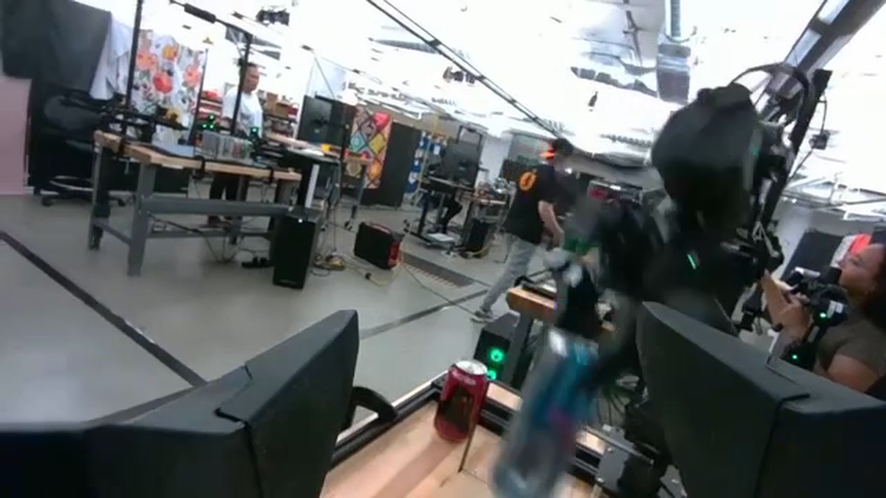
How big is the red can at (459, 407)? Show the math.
True size ≈ 13.2 cm
Endpoints: (450, 440), (473, 360)
Size in pixels = √((473 − 450)² + (440 − 360)²) = 83 px
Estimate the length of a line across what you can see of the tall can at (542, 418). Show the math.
True size ≈ 4.3 cm
Endpoints: (521, 410), (577, 432)
Size in pixels = √((577 − 521)² + (432 − 410)²) = 60 px
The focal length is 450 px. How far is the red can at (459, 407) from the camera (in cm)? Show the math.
Depth = focal length × true size / size in pixels = 450 × 13.2 / 83 = 71.6 cm
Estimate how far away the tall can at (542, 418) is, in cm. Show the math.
Depth = focal length × true size / size in pixels = 450 × 4.3 / 60 = 32.2 cm
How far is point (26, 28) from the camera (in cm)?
348.1
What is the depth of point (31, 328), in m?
2.155
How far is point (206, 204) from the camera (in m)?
3.373
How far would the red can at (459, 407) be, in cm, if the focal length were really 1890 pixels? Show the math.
Depth = focal length × true size / size in pixels = 1890 × 13.2 / 83 = 300.6 cm
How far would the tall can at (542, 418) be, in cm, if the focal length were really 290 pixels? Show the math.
Depth = focal length × true size / size in pixels = 290 × 4.3 / 60 = 20.8 cm
